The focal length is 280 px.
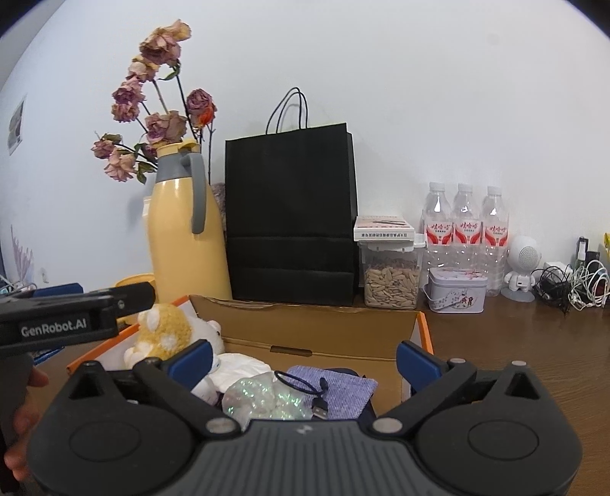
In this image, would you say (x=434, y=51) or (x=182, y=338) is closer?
(x=182, y=338)

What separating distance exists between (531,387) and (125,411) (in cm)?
11.3

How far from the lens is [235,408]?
7.50 inches

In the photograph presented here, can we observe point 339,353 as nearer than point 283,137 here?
Yes

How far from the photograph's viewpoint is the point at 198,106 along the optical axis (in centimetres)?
41.1

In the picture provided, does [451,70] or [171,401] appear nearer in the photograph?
[171,401]

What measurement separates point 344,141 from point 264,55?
351mm

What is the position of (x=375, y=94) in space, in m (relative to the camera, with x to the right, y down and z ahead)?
(0.147, -0.382, 0.497)

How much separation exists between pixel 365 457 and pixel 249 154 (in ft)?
1.804

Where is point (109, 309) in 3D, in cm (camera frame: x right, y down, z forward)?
(-10.2, 1.8, 12.1)

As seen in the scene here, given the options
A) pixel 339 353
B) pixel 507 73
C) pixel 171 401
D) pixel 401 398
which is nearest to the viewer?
pixel 171 401

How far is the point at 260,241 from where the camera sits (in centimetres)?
54.3

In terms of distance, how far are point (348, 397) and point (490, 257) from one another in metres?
0.437

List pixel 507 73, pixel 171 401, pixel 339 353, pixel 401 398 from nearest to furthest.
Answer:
pixel 171 401 < pixel 401 398 < pixel 339 353 < pixel 507 73

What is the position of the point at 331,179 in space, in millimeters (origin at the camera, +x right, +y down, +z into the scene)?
(45, -164, 467)

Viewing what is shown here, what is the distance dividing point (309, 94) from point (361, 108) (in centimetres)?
12.0

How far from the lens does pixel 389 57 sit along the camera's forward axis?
45.9cm

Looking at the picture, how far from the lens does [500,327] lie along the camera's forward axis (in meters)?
0.382

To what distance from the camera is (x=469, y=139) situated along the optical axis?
18.53 inches

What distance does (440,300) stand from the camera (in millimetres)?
448

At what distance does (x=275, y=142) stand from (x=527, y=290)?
23.66 inches

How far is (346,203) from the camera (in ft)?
1.537

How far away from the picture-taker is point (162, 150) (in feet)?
1.329
